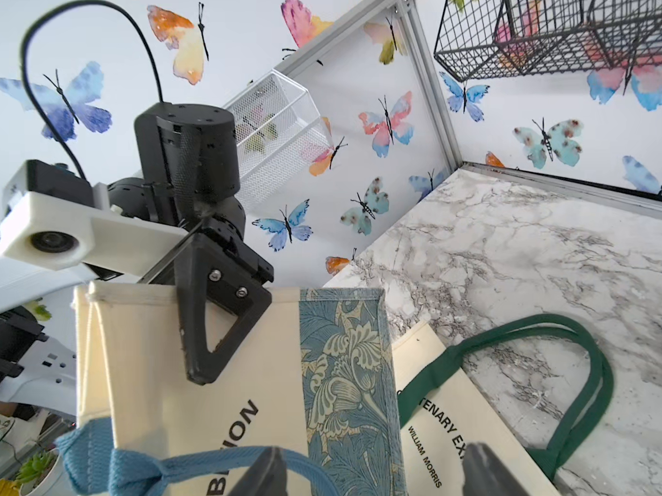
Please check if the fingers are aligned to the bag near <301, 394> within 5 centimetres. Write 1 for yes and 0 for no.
0
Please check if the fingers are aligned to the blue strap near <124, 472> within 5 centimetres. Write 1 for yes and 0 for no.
0
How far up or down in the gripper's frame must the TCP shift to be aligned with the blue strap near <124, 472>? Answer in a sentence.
The gripper's vertical error to the blue strap near <124, 472>, expressed in its own frame, is 5 centimetres down.
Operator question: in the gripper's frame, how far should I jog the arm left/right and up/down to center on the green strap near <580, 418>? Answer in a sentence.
It's 24 centimetres to the right and 20 centimetres down in the gripper's frame.
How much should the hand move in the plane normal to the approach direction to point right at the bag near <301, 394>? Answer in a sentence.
The alignment correction needed for the bag near <301, 394> in the gripper's frame is 5 centimetres to the left and 9 centimetres down.
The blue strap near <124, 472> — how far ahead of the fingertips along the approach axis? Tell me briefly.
Around 3 centimetres forward.
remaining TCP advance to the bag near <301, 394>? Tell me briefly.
11 centimetres more.
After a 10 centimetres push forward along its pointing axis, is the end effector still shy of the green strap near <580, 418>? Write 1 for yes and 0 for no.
1
